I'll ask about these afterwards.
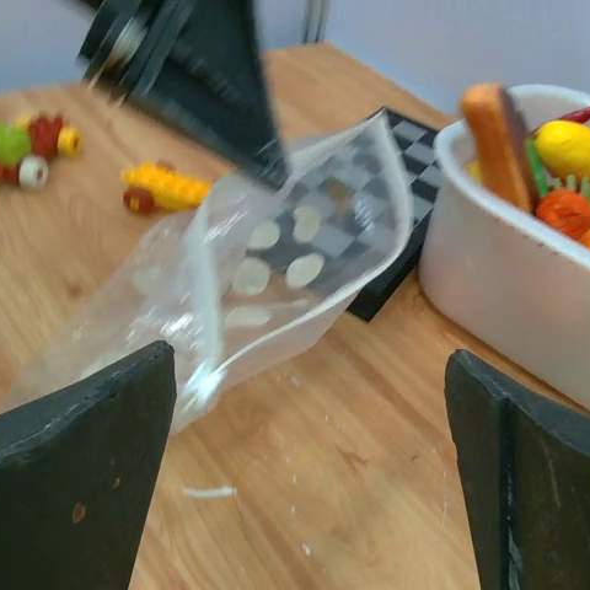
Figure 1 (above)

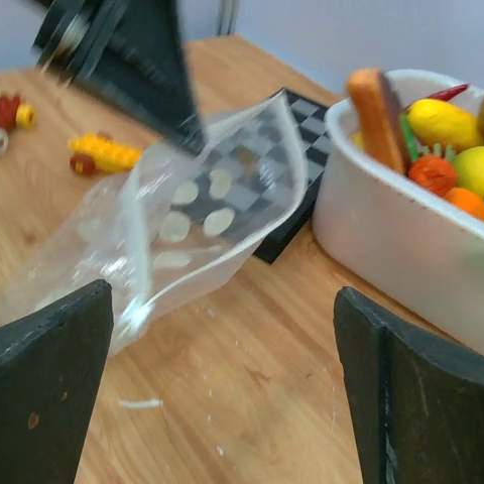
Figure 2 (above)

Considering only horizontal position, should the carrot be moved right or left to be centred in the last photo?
Left
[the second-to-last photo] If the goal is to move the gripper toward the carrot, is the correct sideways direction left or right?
Right
